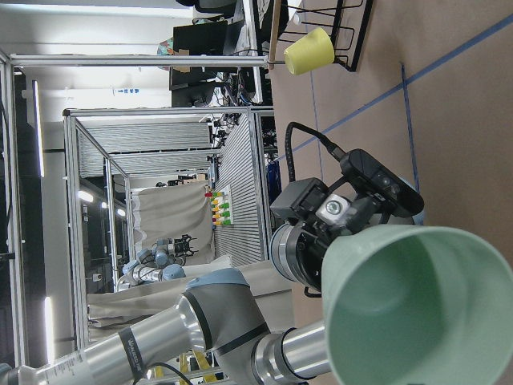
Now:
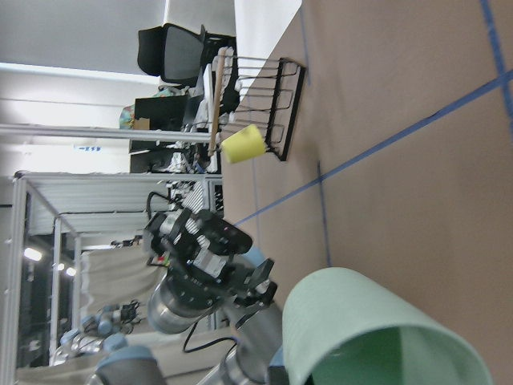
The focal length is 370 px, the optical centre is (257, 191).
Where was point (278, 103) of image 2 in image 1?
[346, 1]
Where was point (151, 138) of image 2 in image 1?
[196, 64]
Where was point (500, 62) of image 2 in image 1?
out of view
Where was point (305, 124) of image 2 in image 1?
[384, 21]
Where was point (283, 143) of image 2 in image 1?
[353, 50]
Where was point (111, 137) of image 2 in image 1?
[154, 65]
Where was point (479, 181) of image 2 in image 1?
out of view
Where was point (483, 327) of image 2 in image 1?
out of view
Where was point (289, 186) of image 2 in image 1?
[361, 99]
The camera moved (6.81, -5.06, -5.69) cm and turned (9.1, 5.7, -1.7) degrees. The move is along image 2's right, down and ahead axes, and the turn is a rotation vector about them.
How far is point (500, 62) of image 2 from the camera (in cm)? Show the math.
Match in image 1: out of view, so can't triangulate
Estimated depth ≈ 38.3 cm
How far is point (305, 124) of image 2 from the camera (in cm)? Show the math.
Match in image 1: (384, 21)
Lens distortion: small
Corrected for the turn = (384, 21) rotated by (-9.1, -5.7, 1.7) degrees = (342, 94)
Shift in x = 342 − 305 = 37 px
Pixels from centre = 342 − 257 = 85 px
Depth = (focal length × move right − pixels from centre × move ahead) ÷ shift = (370 × 6.81 − 85 × (-5.69)) ÷ 37 = (2519.7 − (-483.65)) ÷ 37 = 3003.35 ÷ 37 = 81.2 cm
